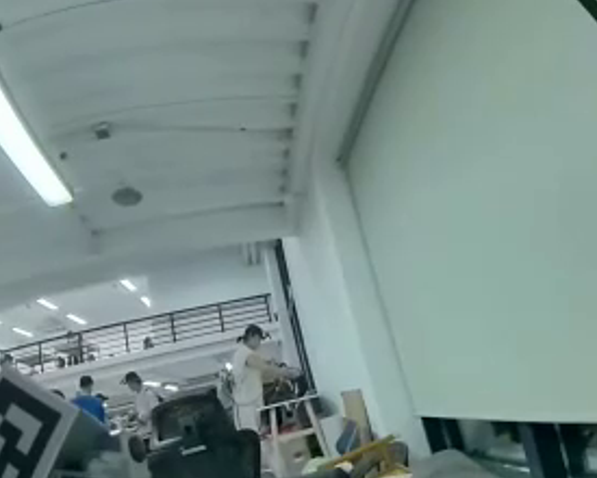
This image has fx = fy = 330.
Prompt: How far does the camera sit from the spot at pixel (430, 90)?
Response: about 126 cm

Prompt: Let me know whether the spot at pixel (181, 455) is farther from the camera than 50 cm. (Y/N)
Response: Y

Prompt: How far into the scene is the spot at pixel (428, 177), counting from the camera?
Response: about 132 cm

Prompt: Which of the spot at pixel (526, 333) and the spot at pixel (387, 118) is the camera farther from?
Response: the spot at pixel (387, 118)

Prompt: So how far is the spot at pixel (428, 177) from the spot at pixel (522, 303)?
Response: about 69 cm

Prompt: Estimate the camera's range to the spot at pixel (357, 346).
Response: about 190 cm

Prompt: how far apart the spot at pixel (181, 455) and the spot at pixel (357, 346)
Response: about 115 cm

